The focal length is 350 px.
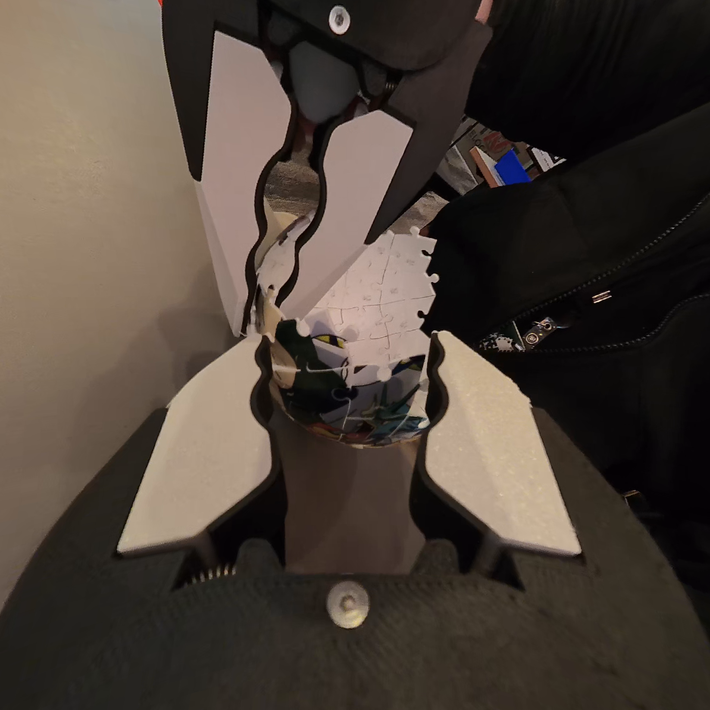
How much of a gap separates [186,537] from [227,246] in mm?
101

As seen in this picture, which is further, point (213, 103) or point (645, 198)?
point (645, 198)

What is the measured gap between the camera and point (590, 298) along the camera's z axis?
285 mm

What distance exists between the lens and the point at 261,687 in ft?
0.133

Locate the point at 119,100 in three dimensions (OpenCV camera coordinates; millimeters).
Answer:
(-148, -159, 220)

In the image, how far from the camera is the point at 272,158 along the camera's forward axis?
4.59 inches

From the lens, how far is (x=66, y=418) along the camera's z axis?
0.437 ft

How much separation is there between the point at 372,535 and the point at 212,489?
0.175 m

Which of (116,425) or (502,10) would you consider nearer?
(116,425)

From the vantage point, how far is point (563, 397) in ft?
0.909

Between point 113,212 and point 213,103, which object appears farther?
point 113,212

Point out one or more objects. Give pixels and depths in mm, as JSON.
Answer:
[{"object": "beige table", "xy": [47, 261], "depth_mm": 153}, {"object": "puzzle ball", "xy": [367, 401], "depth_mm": 139}]

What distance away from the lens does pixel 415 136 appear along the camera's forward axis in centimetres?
11.9

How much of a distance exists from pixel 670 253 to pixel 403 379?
0.844ft

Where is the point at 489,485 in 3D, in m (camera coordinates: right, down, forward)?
(0.027, 0.026, 0.069)

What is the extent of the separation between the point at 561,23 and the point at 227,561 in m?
0.385

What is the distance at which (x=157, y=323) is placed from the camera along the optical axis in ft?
0.576

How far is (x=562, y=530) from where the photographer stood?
62 millimetres
